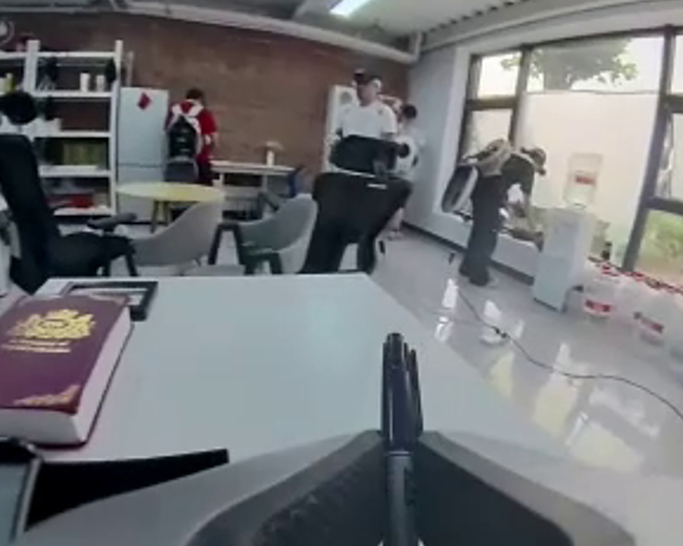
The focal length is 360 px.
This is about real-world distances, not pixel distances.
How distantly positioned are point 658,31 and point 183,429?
3.807 metres

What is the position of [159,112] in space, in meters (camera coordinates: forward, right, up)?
(3.323, -1.901, 1.616)

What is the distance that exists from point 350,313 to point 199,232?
1082mm

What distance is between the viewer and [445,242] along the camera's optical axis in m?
4.252

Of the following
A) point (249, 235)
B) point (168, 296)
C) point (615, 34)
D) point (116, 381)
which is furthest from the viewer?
point (615, 34)

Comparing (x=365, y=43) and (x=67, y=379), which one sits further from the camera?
(x=365, y=43)

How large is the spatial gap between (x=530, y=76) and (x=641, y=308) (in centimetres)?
273.4

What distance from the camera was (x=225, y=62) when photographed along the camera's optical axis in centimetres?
379.2

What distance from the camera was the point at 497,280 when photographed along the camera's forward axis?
10.201 ft

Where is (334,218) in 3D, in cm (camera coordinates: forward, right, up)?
(161.5, -3.5, 24.8)

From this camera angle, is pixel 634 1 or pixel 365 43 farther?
pixel 365 43

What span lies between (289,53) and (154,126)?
6.149 feet

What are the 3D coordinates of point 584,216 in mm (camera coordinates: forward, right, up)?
(2283, 1822, 422)

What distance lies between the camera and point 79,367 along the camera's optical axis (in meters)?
0.288

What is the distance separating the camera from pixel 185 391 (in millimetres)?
352

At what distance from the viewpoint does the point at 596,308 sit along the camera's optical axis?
84.38 inches

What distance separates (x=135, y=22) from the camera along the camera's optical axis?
10.688ft

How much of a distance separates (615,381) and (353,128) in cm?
255.1

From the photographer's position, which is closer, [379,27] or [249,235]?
[249,235]

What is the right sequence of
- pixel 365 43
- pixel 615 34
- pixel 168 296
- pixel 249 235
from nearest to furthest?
pixel 168 296
pixel 249 235
pixel 615 34
pixel 365 43

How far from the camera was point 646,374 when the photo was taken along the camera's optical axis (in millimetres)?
1657

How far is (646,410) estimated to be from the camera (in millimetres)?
1365

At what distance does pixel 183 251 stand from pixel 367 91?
2008mm
